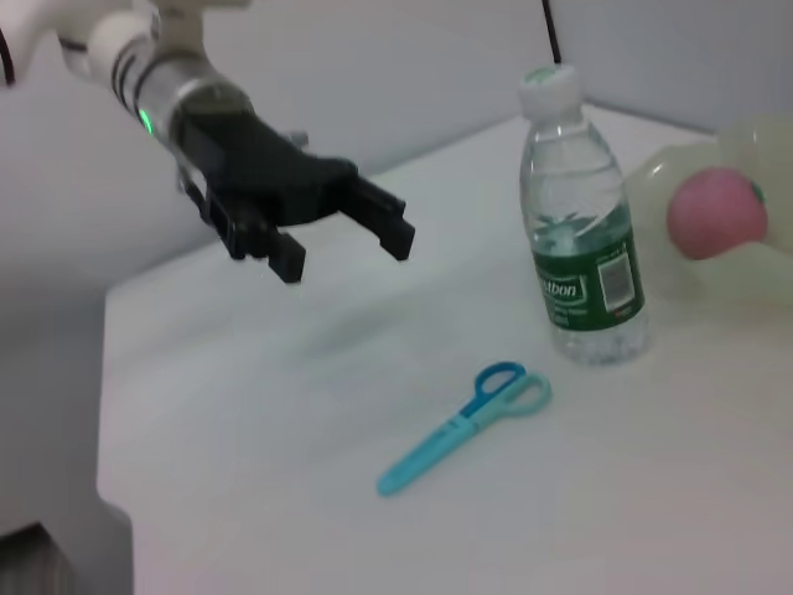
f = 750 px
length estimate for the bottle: 17.9 centimeters
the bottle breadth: 5.8 centimeters
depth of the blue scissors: 44.8 centimeters
